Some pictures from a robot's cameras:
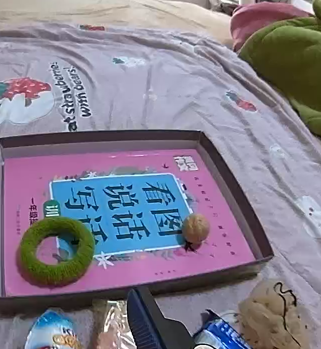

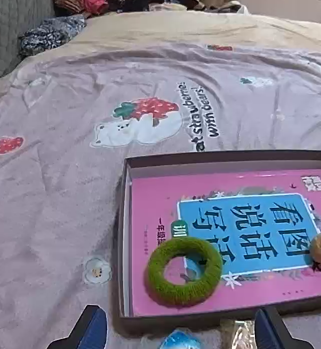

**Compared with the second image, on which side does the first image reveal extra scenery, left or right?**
right

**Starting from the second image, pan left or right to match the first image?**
right

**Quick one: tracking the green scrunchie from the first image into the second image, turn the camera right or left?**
right

